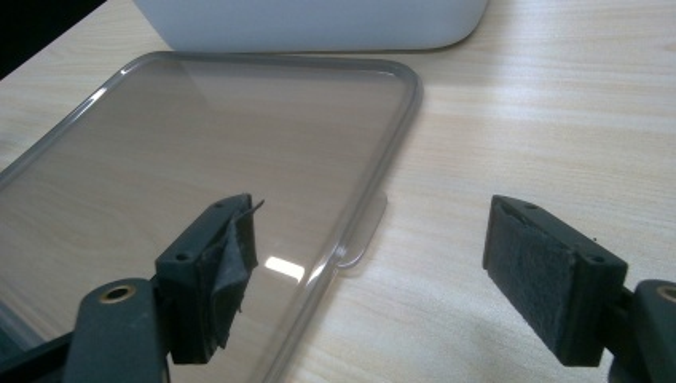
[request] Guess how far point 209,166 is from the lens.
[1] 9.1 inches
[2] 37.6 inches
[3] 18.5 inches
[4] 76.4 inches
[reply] [1]
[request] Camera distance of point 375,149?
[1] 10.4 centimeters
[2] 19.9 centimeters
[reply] [2]
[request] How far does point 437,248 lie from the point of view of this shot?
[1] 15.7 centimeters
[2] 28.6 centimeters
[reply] [1]
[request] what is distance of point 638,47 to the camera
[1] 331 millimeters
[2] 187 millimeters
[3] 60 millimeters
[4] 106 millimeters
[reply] [2]
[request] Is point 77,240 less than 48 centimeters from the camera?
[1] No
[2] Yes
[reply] [2]
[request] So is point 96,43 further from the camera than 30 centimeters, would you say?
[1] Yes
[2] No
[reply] [1]
